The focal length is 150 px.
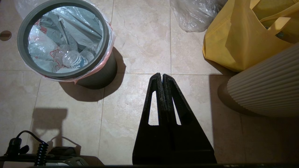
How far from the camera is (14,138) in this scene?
0.43 m

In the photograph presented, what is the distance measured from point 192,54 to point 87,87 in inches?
20.31

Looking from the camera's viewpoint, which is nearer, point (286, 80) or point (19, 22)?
point (286, 80)

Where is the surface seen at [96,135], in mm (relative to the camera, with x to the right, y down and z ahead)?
(-228, 222, 644)

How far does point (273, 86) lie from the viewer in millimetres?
383

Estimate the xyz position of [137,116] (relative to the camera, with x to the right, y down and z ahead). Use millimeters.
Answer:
(-52, 144, 664)

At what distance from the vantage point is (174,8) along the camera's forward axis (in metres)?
0.77

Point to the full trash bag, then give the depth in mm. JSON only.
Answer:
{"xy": [58, 44], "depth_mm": 518}

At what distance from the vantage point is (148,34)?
29.63 inches

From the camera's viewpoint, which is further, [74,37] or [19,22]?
[19,22]

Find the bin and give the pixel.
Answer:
(97, 77)

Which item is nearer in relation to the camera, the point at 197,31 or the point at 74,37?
the point at 74,37

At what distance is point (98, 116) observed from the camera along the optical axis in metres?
0.66

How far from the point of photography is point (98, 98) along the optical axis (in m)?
0.68

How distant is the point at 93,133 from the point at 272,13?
0.80 m

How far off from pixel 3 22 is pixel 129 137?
2.909ft

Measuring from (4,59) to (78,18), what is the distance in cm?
54.1

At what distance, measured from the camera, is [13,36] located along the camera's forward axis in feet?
2.48

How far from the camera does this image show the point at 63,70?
45.8 cm
